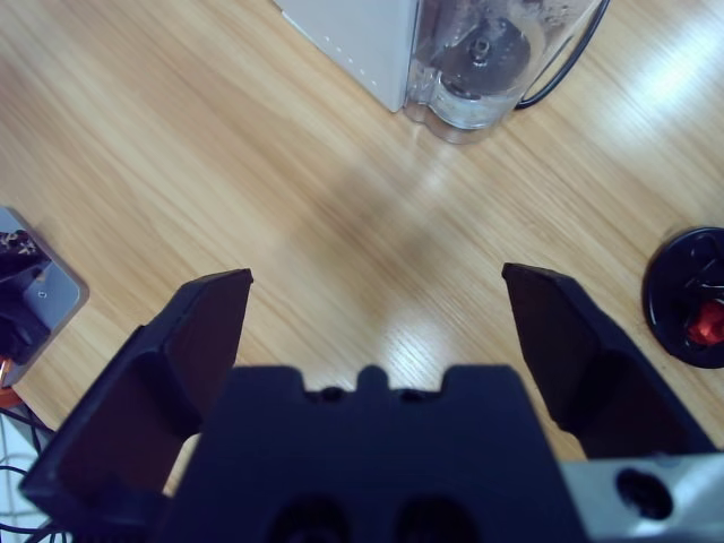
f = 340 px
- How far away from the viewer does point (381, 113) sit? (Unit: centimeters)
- approx. 27.0 centimeters
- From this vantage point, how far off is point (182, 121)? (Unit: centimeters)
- approx. 27.2 centimeters
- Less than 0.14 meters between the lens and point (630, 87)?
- no
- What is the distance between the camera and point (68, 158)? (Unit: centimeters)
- approx. 27.3 centimeters
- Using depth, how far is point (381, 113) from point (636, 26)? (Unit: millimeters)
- approx. 224 millimeters
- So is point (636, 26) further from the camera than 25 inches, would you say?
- no
